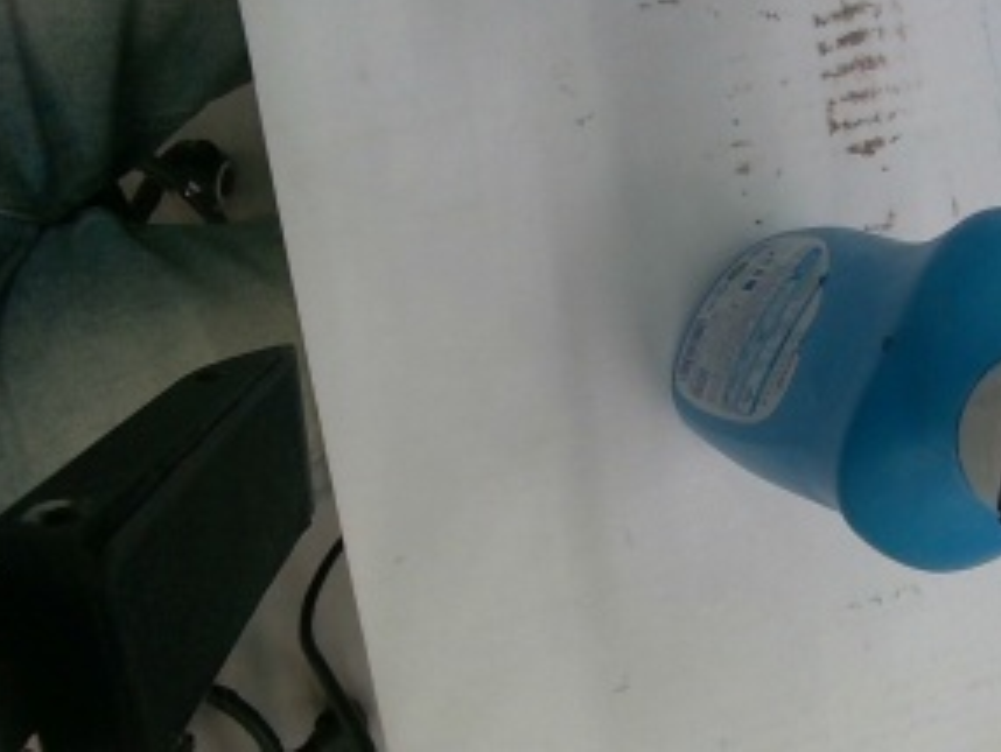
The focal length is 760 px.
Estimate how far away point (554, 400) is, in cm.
30.9
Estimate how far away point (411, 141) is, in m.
0.29
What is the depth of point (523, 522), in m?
0.31
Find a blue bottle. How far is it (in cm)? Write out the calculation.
Position in the image: (880, 386)
Edge pixels: (815, 502), (960, 223)
Apparent size = sqrt((960 - 815)^2 + (502 - 223)^2) = 314 px
Physical size ≈ 7.3 cm
Distance from the camera = focal length * physical size / apparent size = 760 * 7.3 / 314 = 17.7 cm
